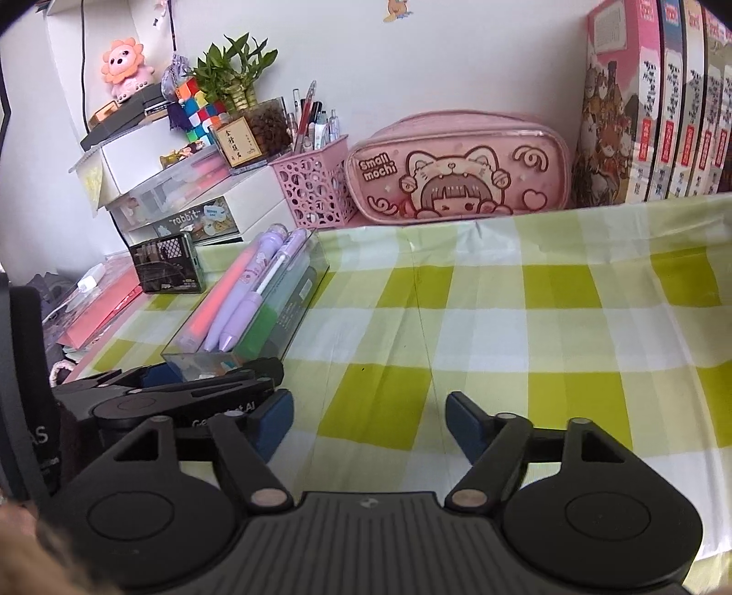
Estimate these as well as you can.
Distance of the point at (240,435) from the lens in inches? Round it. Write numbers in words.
Three inches.
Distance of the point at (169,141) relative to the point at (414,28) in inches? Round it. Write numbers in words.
Thirteen inches.
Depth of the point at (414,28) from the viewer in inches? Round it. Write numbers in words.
Eleven inches.
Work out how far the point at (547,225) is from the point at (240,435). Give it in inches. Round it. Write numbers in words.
Ten inches.
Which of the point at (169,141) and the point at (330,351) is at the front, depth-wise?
The point at (330,351).
